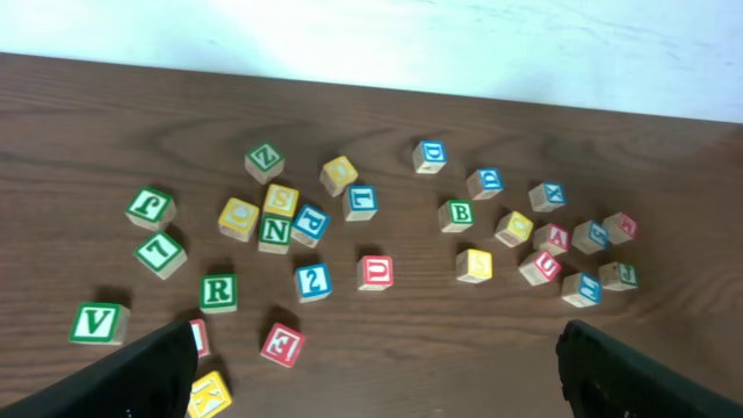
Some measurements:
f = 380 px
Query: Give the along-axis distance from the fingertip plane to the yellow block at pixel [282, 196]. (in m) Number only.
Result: 0.283
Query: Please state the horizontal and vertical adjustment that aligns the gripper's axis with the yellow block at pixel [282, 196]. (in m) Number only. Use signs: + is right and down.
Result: -0.094, 0.087
